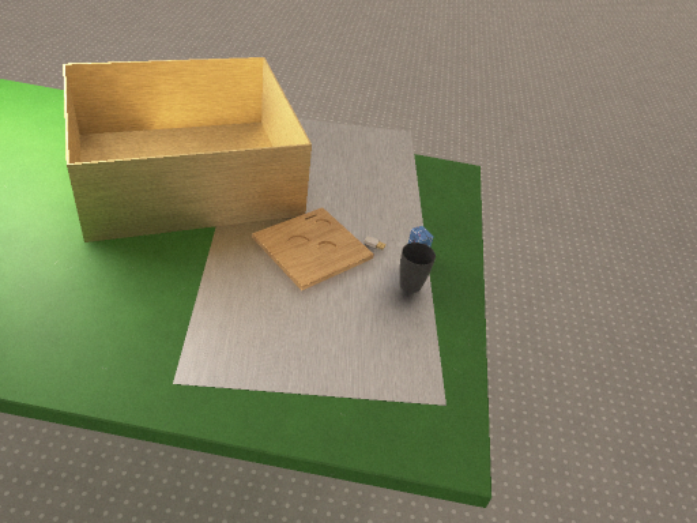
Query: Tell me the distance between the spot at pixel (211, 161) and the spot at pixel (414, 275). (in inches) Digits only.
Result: 13.4
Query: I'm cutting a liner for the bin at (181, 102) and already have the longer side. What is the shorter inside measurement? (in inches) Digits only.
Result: 11.8
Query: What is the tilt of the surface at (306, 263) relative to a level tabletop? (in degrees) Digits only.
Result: 0
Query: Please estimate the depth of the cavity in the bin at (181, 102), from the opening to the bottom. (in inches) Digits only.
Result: 5.3
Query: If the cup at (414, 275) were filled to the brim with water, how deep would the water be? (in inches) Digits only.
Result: 2.4
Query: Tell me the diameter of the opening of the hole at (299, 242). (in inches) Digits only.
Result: 1.4
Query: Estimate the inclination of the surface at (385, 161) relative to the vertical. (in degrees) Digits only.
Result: 90
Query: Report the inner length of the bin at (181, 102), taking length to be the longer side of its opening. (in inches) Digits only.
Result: 13.4
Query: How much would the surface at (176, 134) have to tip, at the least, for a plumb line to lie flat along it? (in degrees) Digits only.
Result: 88
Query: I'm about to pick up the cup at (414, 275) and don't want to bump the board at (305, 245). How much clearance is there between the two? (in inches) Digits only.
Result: 2.3
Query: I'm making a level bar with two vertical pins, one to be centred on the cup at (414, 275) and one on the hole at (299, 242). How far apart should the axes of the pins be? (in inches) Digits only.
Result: 7.4
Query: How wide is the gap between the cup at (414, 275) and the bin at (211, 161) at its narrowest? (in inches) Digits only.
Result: 7.8
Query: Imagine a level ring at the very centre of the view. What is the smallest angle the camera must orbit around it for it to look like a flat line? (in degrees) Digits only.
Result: 42
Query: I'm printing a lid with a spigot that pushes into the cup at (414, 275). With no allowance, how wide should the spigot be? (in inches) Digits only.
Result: 1.9
